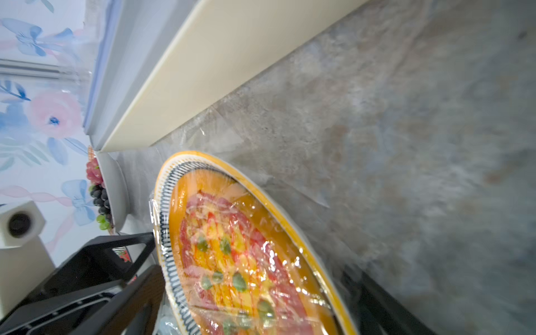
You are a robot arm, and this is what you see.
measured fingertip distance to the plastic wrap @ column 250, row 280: 23 millimeters
